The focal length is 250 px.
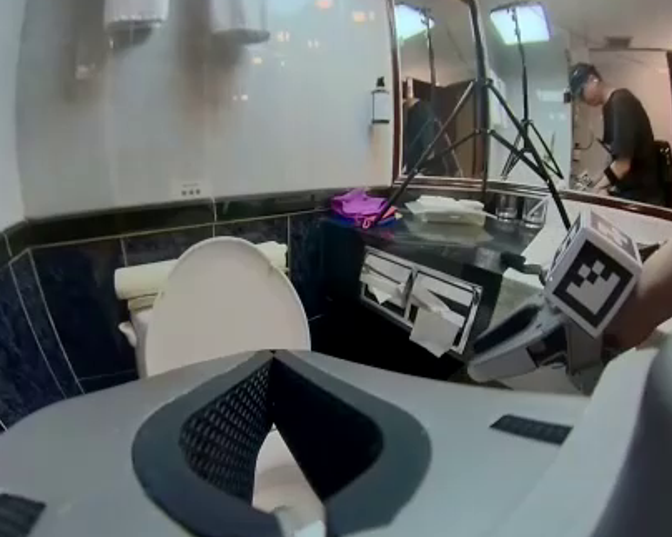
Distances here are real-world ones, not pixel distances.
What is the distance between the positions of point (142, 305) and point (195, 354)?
161 millimetres

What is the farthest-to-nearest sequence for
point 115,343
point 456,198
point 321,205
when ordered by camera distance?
point 456,198
point 321,205
point 115,343

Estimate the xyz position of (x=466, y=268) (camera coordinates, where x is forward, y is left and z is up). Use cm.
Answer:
(50.9, -26.4, -0.5)

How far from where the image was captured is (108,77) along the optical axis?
29.3 centimetres

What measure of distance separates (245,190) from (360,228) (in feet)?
1.10

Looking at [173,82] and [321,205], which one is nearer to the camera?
[173,82]

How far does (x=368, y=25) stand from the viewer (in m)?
0.68

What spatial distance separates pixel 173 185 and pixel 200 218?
4.25 inches

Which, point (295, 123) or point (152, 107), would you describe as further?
point (295, 123)

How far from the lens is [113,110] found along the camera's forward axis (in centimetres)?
33.1

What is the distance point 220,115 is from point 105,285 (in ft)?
1.70

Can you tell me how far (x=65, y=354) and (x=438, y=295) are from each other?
37.22 inches

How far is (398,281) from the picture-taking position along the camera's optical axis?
25.50 inches

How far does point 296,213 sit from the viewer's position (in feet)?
2.43

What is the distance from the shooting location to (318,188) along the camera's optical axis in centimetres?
76.4

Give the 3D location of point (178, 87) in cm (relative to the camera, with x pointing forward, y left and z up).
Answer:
(40.3, 34.2, 41.3)

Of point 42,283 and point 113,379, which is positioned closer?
point 42,283

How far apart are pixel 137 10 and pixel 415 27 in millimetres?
1127

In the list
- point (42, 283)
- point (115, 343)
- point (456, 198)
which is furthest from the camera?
point (456, 198)

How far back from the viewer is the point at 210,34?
356 mm

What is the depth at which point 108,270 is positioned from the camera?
17.53 inches

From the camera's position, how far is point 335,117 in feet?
2.34

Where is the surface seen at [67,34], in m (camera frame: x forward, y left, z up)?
(0.184, 0.537, 0.485)
